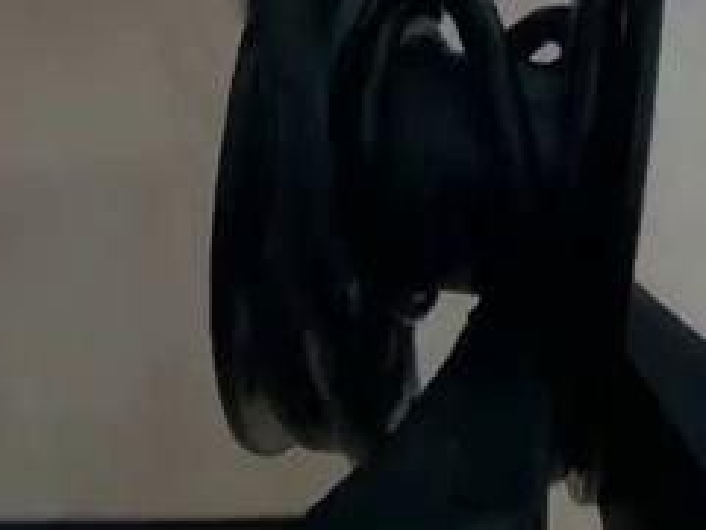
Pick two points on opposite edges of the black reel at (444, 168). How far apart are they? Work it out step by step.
Physical size ≈ 4.3 cm
Edges: (224, 145), (642, 190)
Apparent size = √((642 − 224)² + (190 − 145)²) = 420 px
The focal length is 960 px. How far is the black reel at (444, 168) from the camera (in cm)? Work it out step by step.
Distance from the camera = focal length × physical size ÷ apparent size = 960 × 4.3 ÷ 420 = 9.8 cm
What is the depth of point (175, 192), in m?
0.216
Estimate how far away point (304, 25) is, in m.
0.102
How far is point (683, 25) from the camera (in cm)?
31.0
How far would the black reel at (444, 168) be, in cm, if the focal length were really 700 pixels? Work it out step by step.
Distance from the camera = focal length × physical size ÷ apparent size = 700 × 4.3 ÷ 420 = 7.2 cm
